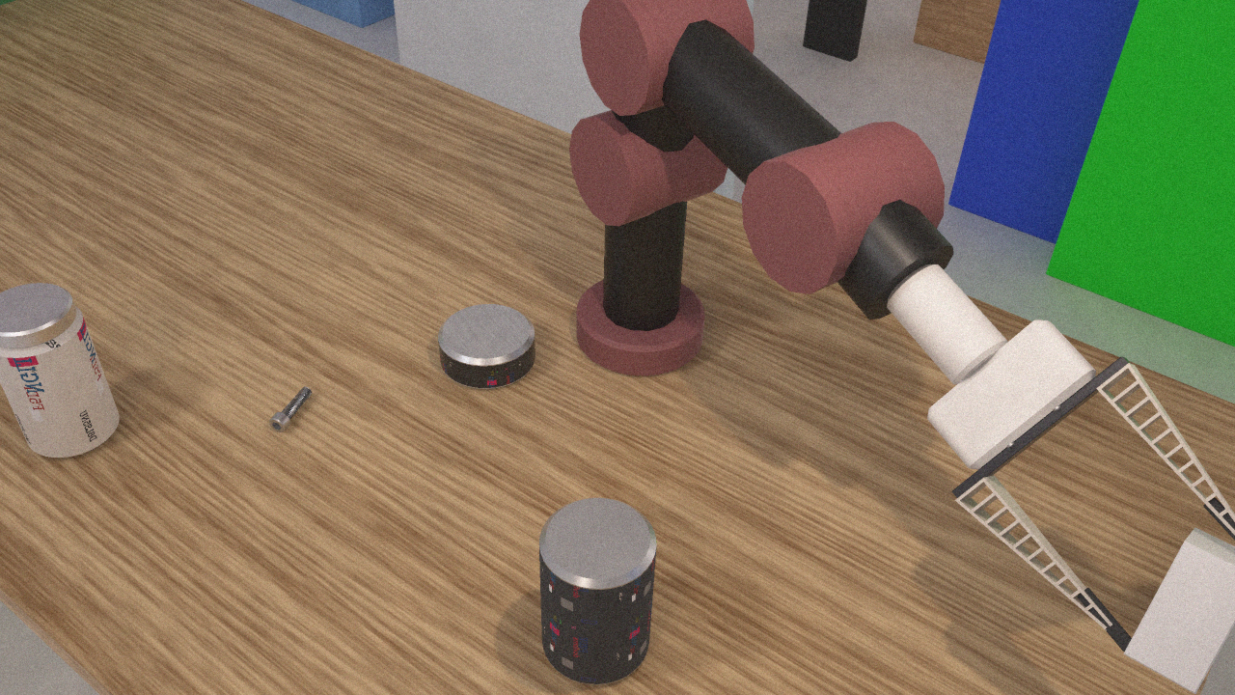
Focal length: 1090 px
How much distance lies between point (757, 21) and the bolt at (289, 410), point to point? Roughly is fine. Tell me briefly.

My estimate is 2.79 m.

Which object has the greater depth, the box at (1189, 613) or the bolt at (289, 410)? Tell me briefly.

Looks like the bolt.

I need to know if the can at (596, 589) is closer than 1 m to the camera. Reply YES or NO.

YES.

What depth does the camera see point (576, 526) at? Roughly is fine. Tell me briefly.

0.69 m or so.

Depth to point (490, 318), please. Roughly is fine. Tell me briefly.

It's about 0.97 m away.

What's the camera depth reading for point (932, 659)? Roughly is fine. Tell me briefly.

Roughly 0.75 m.

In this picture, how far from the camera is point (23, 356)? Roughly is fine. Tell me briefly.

It's roughly 0.80 m from the lens.

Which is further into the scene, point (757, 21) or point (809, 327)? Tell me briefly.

Point (757, 21) sits farther back.

